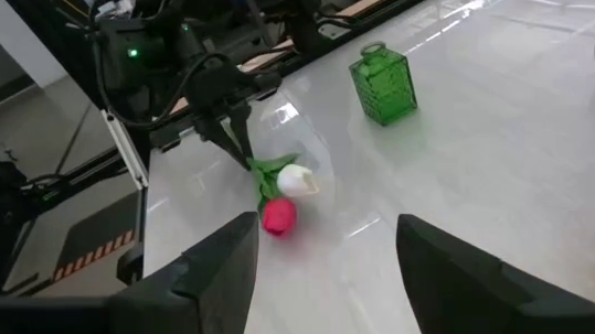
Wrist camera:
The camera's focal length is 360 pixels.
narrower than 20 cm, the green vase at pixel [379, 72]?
Yes

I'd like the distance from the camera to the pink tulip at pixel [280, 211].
34 cm

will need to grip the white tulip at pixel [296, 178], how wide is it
4 cm

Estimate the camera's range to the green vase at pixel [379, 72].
40 cm

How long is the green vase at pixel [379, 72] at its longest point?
9 cm

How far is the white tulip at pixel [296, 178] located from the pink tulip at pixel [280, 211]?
4 cm

